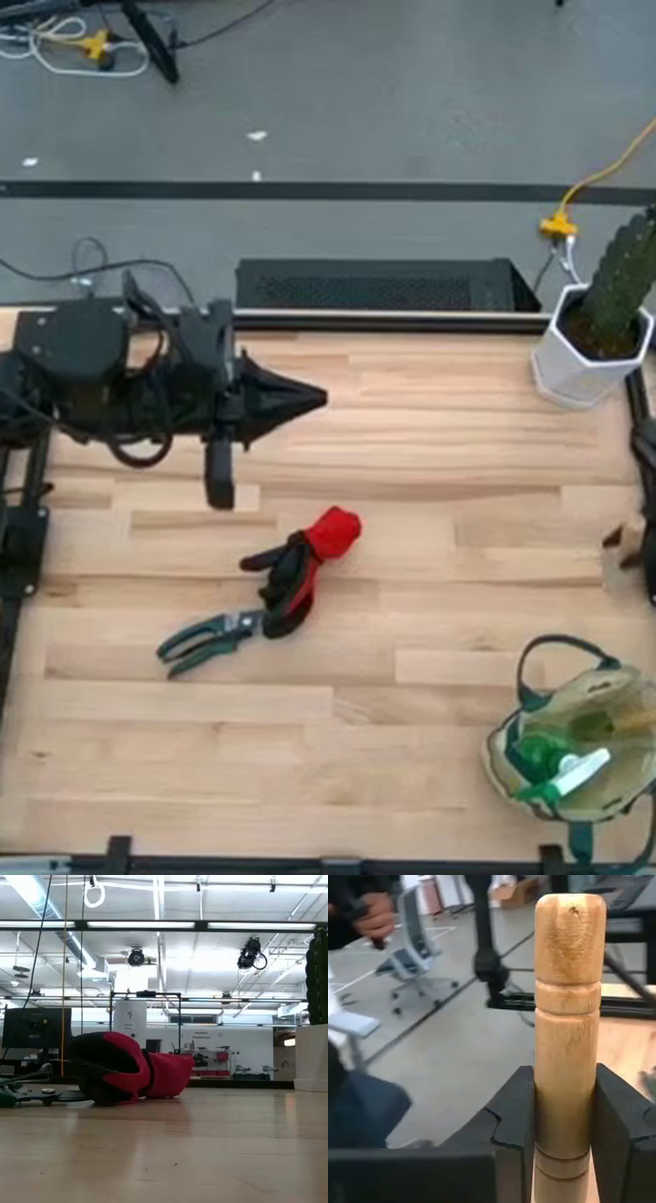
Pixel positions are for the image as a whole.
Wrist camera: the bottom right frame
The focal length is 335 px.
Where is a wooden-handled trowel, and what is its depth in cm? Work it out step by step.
Position in the image: (569, 990)
Opposite edges: (535, 1049), (596, 1050)
Span in the image = sqrt((596 - 535)^2 + (1050 - 1049)^2) = 61 px
True span: about 1.5 cm
Depth = focal length * true span / span in the image = 335 * 1.5 / 61 = 8.2 cm
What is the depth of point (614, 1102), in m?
0.077
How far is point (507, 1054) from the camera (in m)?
2.206
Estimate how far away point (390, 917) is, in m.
0.617
